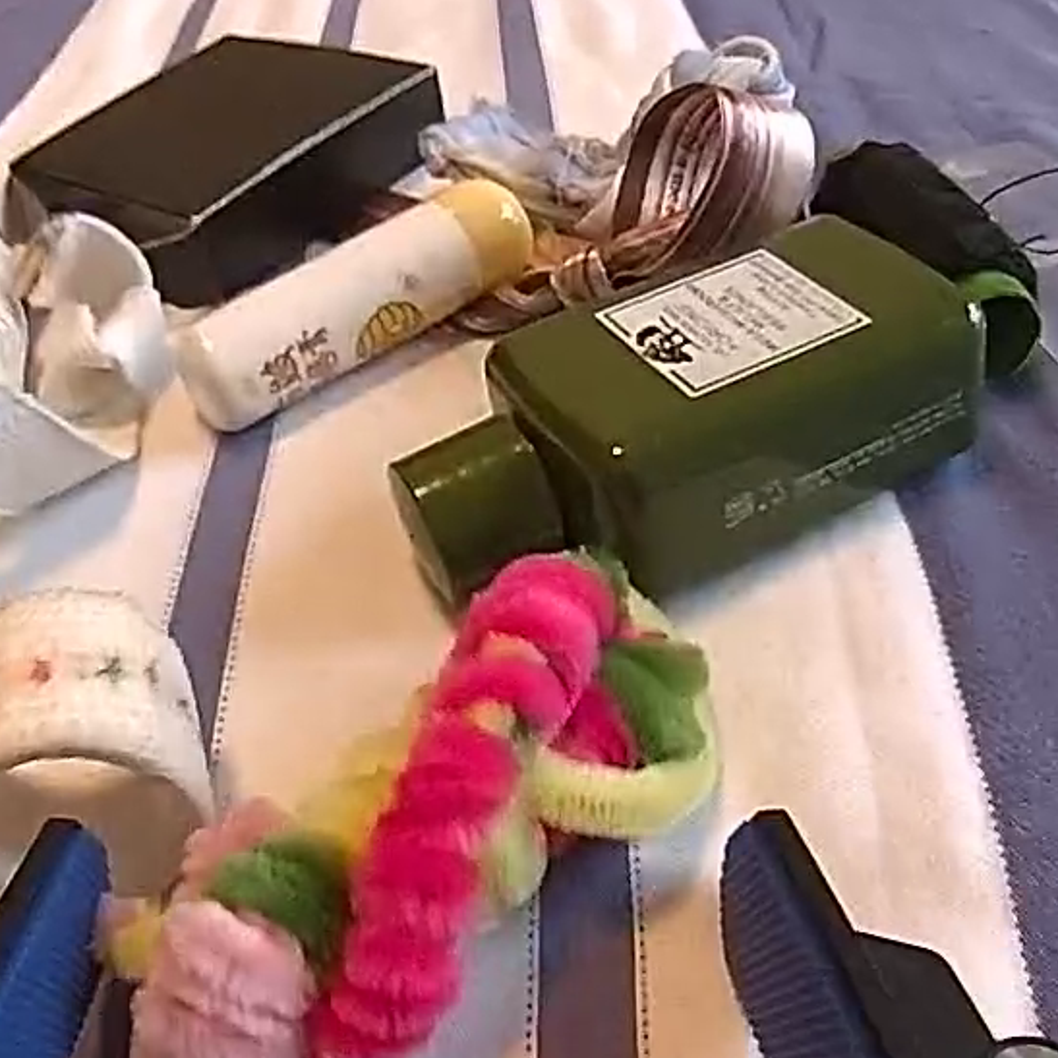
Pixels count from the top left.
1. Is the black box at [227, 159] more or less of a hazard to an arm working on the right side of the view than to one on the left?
Less
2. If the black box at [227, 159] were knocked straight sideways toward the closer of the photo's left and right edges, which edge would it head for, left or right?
Left
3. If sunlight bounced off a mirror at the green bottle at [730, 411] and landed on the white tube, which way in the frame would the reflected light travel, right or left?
Left
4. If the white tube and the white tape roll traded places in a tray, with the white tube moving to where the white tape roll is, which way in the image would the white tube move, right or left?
Left
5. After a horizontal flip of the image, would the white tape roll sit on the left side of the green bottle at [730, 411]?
No
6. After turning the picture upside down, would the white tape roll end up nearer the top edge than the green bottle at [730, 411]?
Yes
